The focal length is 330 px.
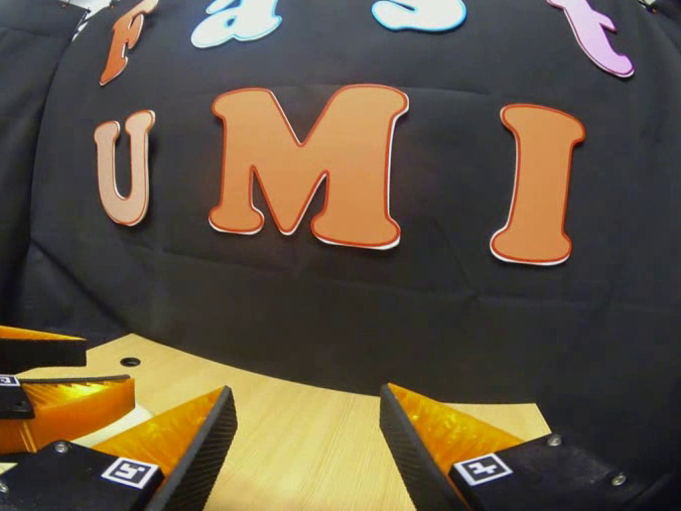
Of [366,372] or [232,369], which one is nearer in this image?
[366,372]

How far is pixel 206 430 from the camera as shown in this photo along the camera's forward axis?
0.10 metres

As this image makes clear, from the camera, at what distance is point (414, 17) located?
0.42 metres

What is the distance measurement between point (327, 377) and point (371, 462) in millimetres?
236

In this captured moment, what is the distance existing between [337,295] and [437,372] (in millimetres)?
261

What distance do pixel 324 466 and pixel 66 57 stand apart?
1537 mm

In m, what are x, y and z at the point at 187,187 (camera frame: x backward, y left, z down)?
(-0.591, 0.307, -0.156)

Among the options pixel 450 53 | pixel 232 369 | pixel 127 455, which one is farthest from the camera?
pixel 232 369

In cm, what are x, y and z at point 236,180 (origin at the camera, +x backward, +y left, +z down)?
(-55.9, 19.0, -15.7)

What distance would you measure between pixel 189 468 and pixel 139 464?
1.8 cm

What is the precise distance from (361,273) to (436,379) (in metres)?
0.29

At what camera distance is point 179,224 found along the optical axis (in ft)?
2.02

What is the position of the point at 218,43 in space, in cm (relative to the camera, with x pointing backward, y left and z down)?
(-50.7, 24.2, -50.9)

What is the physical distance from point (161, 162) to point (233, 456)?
664 mm

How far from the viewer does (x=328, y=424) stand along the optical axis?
529 millimetres

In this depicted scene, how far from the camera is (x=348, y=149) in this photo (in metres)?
0.50

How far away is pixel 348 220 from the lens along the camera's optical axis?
0.53 meters

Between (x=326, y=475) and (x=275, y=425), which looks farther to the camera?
(x=275, y=425)

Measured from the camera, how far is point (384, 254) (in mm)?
535

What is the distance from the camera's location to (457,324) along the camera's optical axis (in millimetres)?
536

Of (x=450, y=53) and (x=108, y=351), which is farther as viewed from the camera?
(x=108, y=351)

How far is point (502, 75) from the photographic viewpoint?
1.352 ft

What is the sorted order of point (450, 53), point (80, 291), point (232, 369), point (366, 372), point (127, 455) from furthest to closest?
point (80, 291) → point (232, 369) → point (366, 372) → point (450, 53) → point (127, 455)
